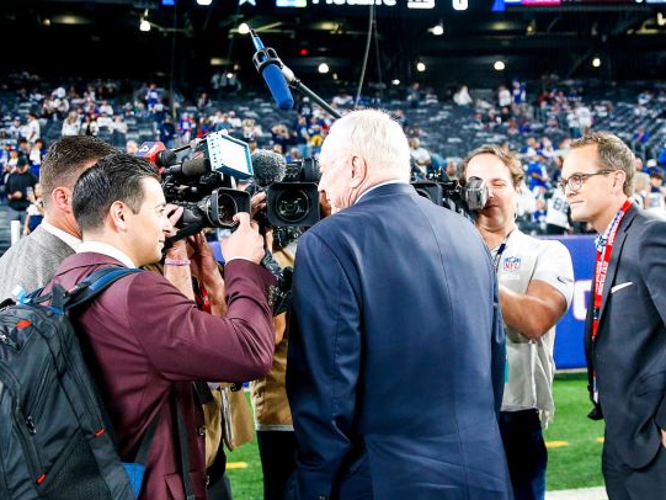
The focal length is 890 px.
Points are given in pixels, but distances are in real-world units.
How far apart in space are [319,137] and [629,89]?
10666 mm

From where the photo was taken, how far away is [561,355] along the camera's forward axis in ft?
32.0

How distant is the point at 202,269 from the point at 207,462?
0.59m

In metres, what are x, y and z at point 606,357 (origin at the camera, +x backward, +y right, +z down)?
(-2.80, 0.87, 0.34)

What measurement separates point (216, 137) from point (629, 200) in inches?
60.5

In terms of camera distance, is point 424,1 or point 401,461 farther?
point 424,1

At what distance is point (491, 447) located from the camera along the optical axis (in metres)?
2.11

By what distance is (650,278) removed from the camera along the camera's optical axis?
266 centimetres

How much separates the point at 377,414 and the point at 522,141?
70.6 ft

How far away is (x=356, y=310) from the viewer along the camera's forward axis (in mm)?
2004

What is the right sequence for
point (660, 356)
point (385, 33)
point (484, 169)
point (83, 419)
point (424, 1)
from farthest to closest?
point (385, 33) → point (424, 1) → point (484, 169) → point (660, 356) → point (83, 419)

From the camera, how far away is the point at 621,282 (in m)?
2.75

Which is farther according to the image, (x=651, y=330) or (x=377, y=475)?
(x=651, y=330)

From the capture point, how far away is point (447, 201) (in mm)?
2997

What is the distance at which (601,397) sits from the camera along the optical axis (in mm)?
2819

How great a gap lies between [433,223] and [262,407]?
1068mm

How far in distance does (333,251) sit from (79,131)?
1812 centimetres

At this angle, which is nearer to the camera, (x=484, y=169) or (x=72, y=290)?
(x=72, y=290)

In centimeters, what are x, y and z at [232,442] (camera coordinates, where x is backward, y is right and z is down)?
(-306, -34, 66)

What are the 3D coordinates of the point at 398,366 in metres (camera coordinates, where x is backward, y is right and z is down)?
(-2.02, 0.15, 0.26)

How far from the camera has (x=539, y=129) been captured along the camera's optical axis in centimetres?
2319

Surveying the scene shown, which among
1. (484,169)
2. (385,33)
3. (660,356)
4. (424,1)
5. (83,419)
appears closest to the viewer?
(83,419)

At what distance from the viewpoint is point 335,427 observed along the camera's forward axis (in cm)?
198
